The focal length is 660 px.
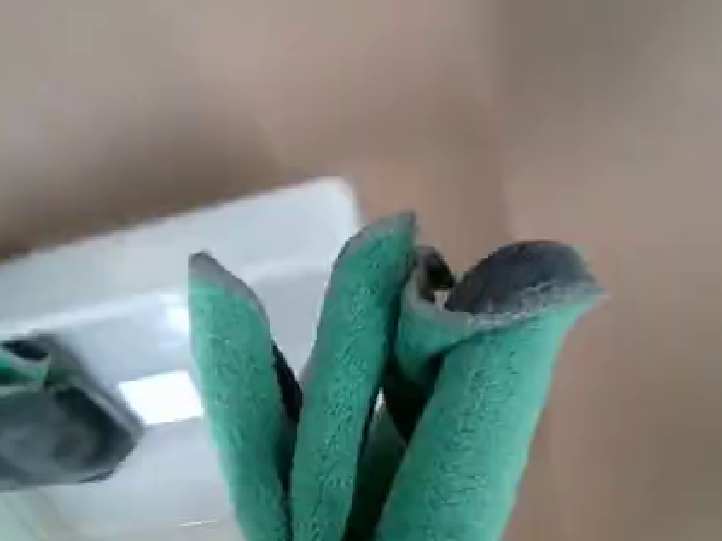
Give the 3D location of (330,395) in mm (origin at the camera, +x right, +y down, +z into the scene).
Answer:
(-7, 26, 138)

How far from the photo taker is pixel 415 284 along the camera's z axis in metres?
0.152

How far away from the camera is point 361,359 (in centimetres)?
14.3

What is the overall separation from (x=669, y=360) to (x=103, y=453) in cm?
33.3

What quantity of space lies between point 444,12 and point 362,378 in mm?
200

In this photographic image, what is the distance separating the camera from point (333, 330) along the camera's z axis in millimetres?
147

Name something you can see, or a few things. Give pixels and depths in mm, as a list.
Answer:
- green cloth (355, 412): 137 mm

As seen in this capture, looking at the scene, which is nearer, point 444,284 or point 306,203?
point 444,284

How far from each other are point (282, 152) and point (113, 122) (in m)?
0.081

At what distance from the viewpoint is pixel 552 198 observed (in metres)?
0.330

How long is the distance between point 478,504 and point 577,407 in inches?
11.80

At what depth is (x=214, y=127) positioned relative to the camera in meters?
0.315

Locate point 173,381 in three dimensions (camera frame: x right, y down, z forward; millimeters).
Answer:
(-111, 66, 384)

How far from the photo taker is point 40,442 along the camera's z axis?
0.355 meters

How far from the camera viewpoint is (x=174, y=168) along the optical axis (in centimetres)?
32.6

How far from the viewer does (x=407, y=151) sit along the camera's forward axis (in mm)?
320

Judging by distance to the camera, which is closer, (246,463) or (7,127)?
(246,463)

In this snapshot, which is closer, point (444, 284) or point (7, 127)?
point (444, 284)
